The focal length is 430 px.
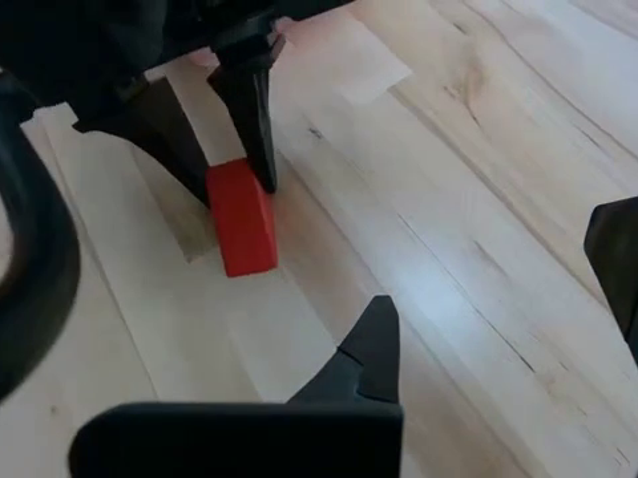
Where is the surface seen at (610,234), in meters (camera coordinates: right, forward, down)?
(0.065, 0.093, -0.001)

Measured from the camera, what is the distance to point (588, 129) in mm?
228

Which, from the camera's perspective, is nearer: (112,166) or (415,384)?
(415,384)

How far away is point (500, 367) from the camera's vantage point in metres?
0.19

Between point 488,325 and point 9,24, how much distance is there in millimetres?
208

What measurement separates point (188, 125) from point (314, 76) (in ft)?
0.29

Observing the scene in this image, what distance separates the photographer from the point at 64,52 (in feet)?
0.45

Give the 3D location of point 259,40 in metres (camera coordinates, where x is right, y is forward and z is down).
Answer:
(-0.026, 0.194, -0.089)

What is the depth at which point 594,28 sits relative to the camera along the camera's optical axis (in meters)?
0.25

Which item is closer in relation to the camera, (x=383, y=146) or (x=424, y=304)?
(x=424, y=304)

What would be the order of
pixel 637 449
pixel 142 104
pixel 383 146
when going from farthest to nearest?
pixel 383 146 > pixel 142 104 > pixel 637 449

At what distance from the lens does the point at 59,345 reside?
23.7 centimetres

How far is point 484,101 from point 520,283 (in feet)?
0.36

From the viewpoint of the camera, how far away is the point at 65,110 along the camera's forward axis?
0.31 metres

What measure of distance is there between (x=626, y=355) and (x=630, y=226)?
0.429 ft

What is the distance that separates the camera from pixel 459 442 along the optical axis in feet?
0.59

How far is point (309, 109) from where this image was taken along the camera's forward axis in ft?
0.89

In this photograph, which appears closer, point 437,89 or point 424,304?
point 424,304

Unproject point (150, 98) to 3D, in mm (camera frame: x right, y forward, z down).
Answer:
(-83, 217, -69)

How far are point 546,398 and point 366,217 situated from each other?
120 millimetres

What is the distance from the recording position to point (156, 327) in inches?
9.07

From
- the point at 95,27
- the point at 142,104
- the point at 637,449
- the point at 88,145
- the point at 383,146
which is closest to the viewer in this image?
the point at 95,27

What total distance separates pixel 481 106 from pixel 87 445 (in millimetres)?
255
